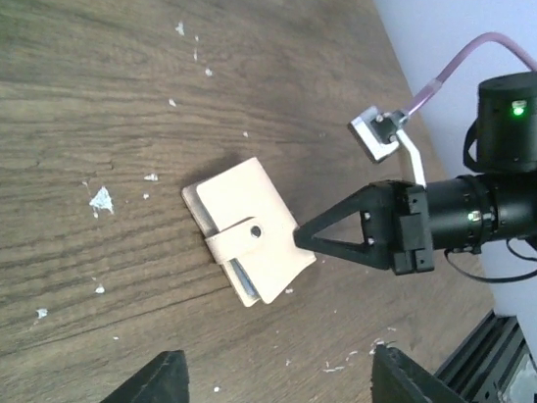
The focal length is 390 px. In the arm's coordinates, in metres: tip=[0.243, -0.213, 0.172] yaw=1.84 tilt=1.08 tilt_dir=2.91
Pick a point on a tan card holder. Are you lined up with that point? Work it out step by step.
Tan card holder: at (247, 224)
Spot straight below the gripper: (78, 396)
Error right in the image ≈ 0.091 m
Error up in the image ≈ 0.125 m
Image right, in the arm's axes = (cos(yaw), sin(yaw)) = (cos(1.84), sin(1.84)) = (-0.266, 0.964)
Image up, in the arm's axes = (-sin(yaw), cos(yaw)) = (-0.964, -0.266)
Move = error right × image right + error up × image up = 0.091 × (-0.266, 0.964) + 0.125 × (-0.964, -0.266) = (-0.145, 0.054) m
Target = tip + move = (0.243, -0.213) + (-0.145, 0.054) = (0.098, -0.159) m
Distance to move = √((-0.145)² + 0.054²) = 0.155 m
Lined up (within 0.02 m)? 0.155 ≥ 0.02, so no
